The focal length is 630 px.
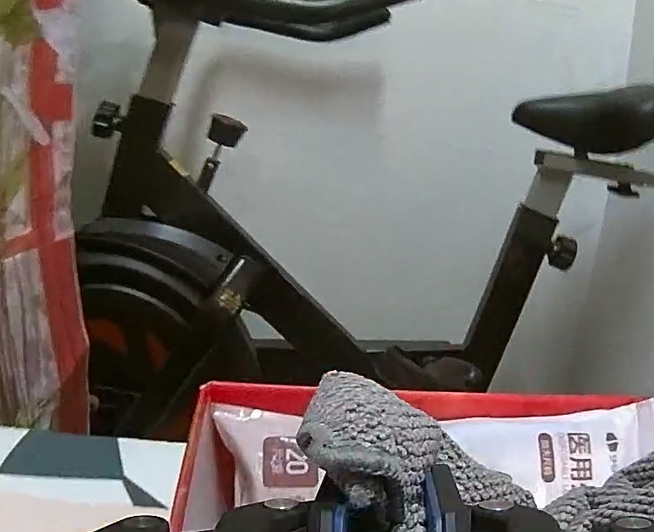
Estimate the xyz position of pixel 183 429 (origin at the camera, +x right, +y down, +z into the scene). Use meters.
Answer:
(-0.232, 0.255, 0.969)

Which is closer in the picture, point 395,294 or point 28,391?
point 28,391

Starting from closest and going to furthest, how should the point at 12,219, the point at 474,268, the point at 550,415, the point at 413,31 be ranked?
1. the point at 550,415
2. the point at 12,219
3. the point at 413,31
4. the point at 474,268

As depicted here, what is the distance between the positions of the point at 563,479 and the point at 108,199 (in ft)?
2.435

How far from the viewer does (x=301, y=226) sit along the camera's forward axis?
1.181 metres

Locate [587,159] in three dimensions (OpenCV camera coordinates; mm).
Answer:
(381, -163, 876)

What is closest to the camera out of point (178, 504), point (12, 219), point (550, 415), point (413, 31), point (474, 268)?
point (178, 504)

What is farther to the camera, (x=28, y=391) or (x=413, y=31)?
(x=413, y=31)

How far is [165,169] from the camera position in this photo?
0.871m

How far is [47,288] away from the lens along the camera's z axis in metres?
0.708

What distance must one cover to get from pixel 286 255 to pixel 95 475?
2.498 feet

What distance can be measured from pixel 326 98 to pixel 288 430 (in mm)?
871

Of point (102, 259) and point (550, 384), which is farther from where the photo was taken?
point (550, 384)

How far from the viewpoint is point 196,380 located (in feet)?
3.057

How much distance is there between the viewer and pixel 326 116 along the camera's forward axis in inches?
44.55

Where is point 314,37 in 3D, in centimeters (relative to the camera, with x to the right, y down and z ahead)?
(-2.6, -38.8, 103.3)

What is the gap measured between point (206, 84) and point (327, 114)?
229mm

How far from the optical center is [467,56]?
1.103 m

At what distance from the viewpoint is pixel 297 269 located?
1201 mm

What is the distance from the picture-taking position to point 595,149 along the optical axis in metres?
0.833

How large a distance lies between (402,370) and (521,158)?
578mm

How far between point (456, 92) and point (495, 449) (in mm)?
891

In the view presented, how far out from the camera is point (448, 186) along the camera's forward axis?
1164mm
